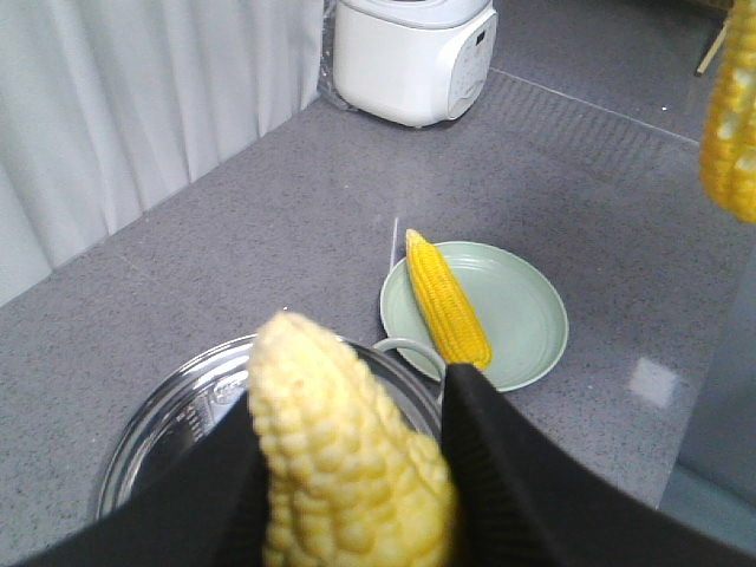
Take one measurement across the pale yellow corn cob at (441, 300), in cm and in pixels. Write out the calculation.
Physical size: about 4.7 cm
Endpoints: (421, 310), (463, 291)
Apparent size = sqrt((463 - 421)^2 + (310 - 291)^2) = 46 px
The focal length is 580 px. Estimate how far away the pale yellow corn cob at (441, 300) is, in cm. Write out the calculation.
Depth = focal length * physical size / apparent size = 580 * 4.7 / 46 = 59.3 cm
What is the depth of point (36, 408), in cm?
54.6
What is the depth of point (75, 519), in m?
0.482
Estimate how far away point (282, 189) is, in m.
0.774
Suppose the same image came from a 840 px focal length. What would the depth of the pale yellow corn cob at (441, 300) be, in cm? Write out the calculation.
Depth = focal length * physical size / apparent size = 840 * 4.7 / 46 = 85.8 cm
